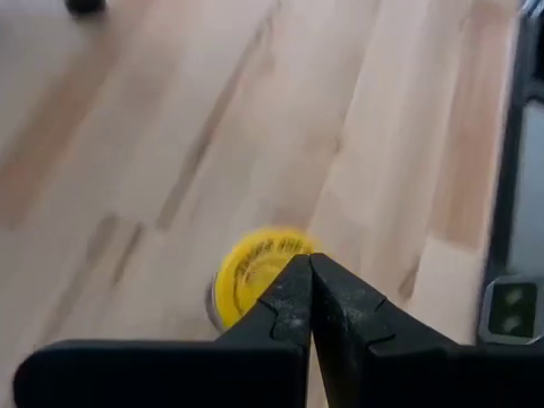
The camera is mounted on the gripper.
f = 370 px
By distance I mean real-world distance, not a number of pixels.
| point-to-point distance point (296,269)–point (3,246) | 8.4 inches |
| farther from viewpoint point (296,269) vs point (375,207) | point (375,207) |
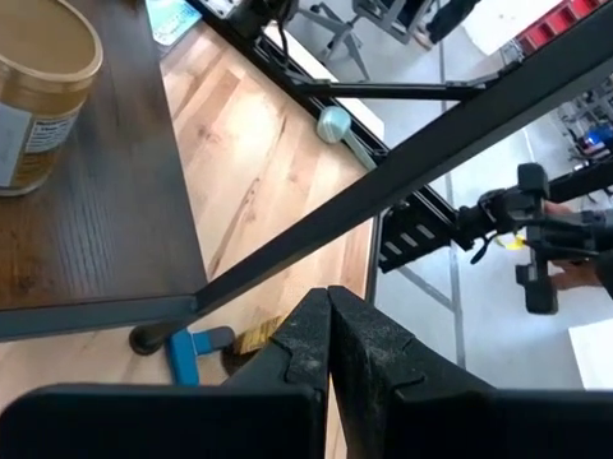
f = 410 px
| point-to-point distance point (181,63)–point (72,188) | 14.5 inches |
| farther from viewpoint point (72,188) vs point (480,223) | point (480,223) |
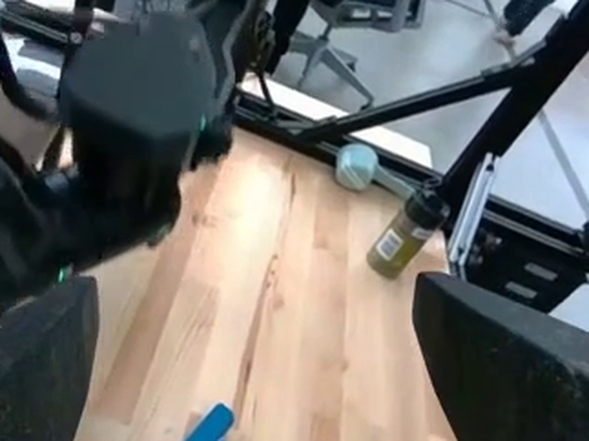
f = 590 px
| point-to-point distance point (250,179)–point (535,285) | 18.5 inches |
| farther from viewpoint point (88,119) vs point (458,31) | point (458,31) |
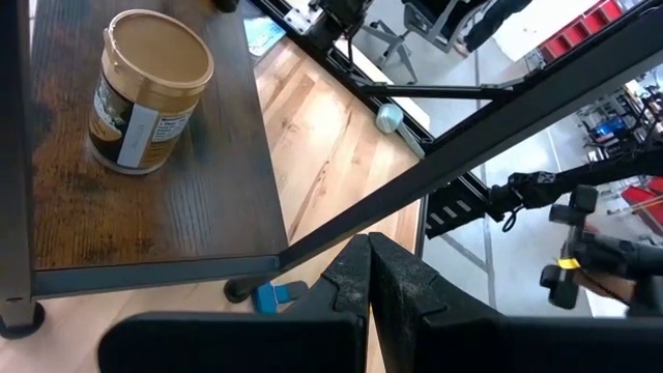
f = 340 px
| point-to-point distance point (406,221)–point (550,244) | 123.4 inches |
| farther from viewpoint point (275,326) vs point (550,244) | point (550,244) |
